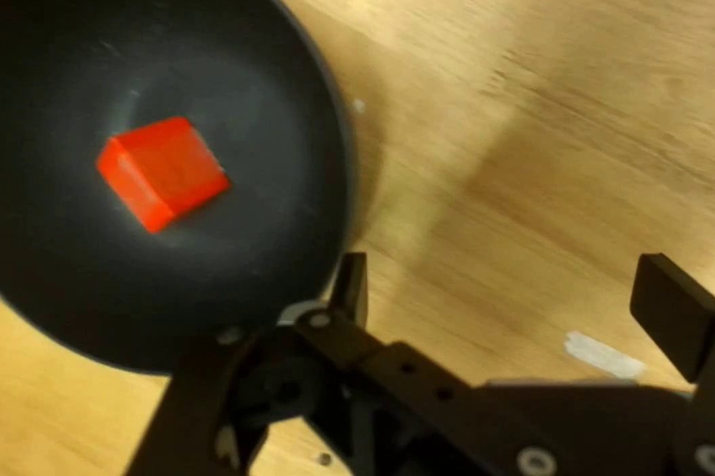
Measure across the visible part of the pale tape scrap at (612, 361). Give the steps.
Actual size ≈ 4.2 cm
Edge pixels: (565, 339), (640, 375)
Apparent size = √((640 − 565)² + (375 − 339)²) = 83 px
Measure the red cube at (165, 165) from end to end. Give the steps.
Actual size ≈ 4.6 cm
Edge pixels: (119, 197), (203, 140)
Apparent size = √((203 − 119)² + (197 − 140)²) = 102 px
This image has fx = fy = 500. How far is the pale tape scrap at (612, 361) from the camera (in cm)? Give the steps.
Distance = focal length × actual size ÷ apparent size = 500 × 4.2 ÷ 83 = 25.3 cm
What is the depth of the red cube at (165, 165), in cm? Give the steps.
Distance = focal length × actual size ÷ apparent size = 500 × 4.6 ÷ 102 = 22.5 cm
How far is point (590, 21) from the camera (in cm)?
20.8
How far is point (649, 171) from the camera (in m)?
0.22
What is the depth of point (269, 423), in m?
0.11
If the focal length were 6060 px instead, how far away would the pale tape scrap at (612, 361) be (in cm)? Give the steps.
Distance = focal length × actual size ÷ apparent size = 6060 × 4.2 ÷ 83 = 306.7 cm
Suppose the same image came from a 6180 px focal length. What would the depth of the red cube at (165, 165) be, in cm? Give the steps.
Distance = focal length × actual size ÷ apparent size = 6180 × 4.6 ÷ 102 = 278.7 cm
